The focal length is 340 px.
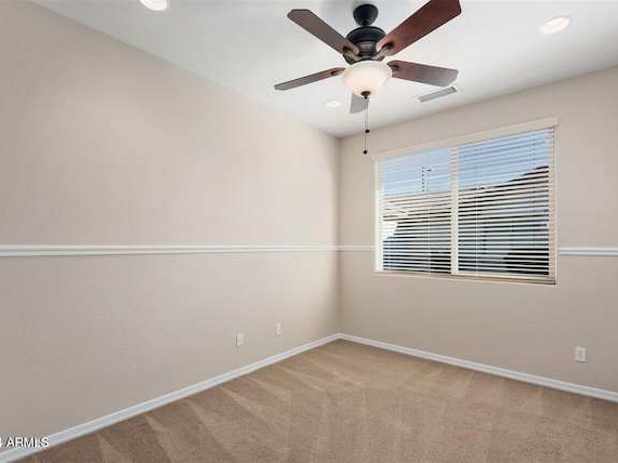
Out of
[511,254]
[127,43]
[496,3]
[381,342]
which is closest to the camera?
[496,3]

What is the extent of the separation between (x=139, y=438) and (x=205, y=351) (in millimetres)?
822

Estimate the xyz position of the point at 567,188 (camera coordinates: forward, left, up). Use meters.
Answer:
(2.78, -2.16, 0.36)

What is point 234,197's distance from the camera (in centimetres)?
318

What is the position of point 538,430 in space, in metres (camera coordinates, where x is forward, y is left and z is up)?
(2.20, -1.51, -1.31)

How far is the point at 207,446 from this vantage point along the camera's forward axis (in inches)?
81.9

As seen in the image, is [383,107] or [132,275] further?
[383,107]

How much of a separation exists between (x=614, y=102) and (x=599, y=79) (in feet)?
0.74

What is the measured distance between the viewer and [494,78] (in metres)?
2.82

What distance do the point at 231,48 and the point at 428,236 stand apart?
2633mm

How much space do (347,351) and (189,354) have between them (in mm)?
1787

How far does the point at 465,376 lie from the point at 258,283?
2121 mm

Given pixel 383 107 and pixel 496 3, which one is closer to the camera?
pixel 496 3

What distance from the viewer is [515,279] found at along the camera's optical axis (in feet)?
10.1

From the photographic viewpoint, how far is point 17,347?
6.55 ft

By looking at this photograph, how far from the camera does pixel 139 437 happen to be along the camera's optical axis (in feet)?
7.16

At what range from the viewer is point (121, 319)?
2.42 m

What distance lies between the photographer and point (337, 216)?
443 cm

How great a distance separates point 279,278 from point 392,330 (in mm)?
1433

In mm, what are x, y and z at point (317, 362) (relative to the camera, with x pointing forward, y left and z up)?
(3473, -91, -1342)

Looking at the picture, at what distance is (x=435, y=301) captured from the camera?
3537 millimetres

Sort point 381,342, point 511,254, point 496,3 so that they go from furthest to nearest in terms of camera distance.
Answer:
point 381,342
point 511,254
point 496,3

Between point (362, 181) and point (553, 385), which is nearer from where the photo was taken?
point (553, 385)
